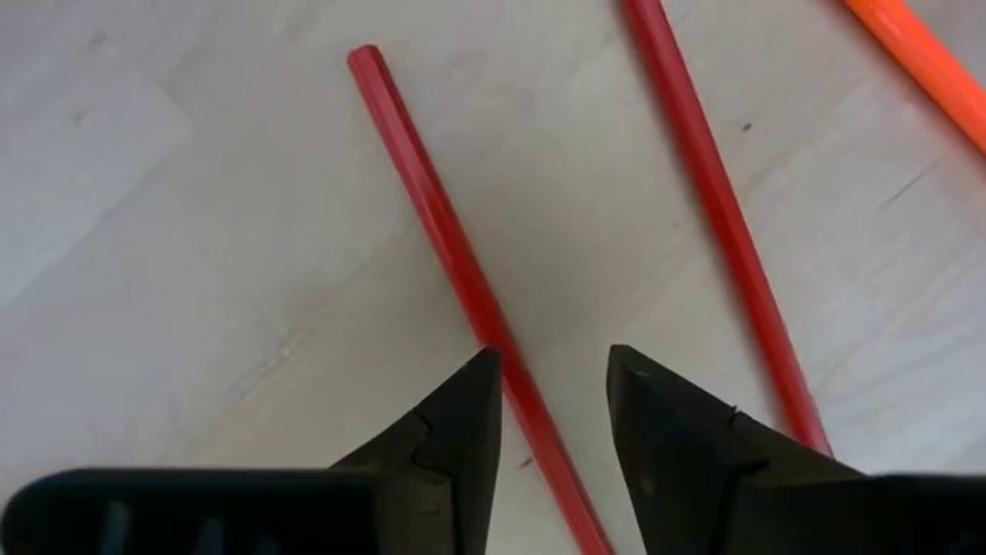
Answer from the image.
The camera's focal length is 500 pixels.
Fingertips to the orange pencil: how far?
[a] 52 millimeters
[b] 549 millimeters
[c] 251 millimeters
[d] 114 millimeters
[d]
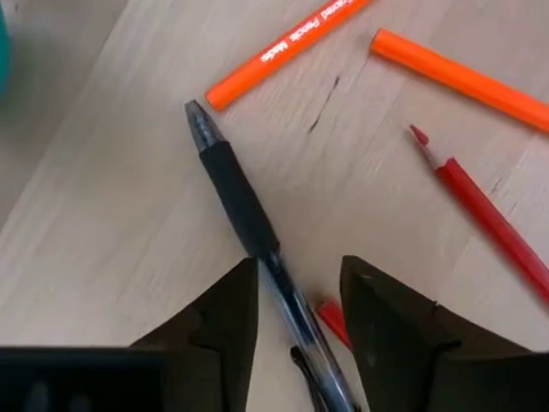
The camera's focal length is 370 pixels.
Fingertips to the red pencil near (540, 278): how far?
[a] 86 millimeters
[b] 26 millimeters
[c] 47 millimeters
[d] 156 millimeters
[a]
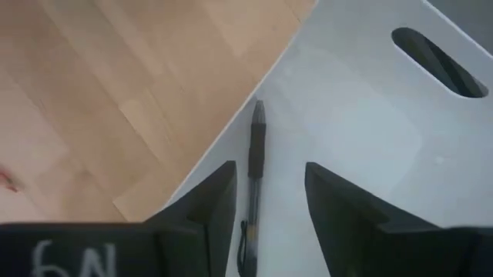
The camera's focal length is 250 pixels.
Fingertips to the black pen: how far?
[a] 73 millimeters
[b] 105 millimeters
[b]
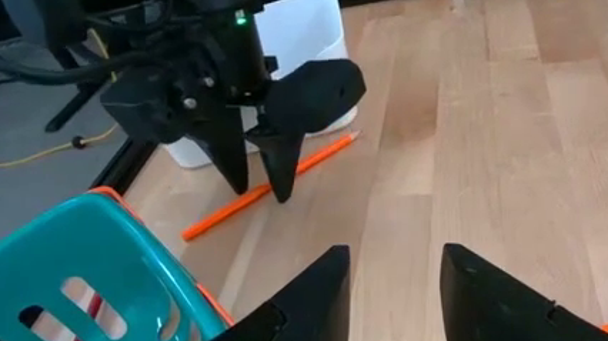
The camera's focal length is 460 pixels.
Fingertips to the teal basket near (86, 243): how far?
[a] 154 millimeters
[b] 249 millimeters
[b]
